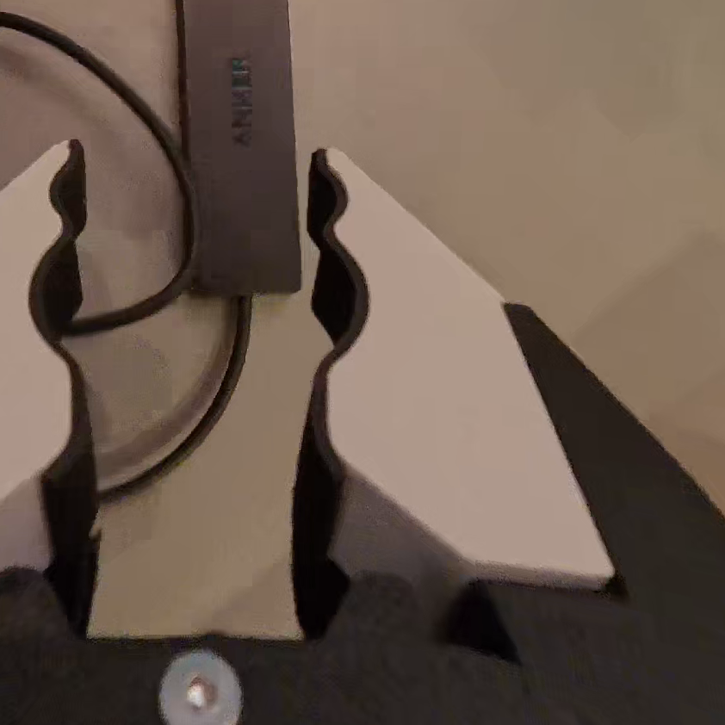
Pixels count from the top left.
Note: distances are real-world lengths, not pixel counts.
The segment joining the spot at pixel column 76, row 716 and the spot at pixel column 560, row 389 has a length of 2.4in.
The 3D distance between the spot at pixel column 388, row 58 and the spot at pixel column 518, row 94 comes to 1.7in.
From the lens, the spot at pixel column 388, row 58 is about 8.1in away.
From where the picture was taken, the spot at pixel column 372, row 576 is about 2.6in away.
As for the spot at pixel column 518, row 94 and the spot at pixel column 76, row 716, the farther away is the spot at pixel column 518, row 94.
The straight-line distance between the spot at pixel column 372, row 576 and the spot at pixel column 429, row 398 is 0.9in.
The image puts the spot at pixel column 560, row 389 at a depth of 3.5in.
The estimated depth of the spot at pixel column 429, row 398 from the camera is 3.3in.
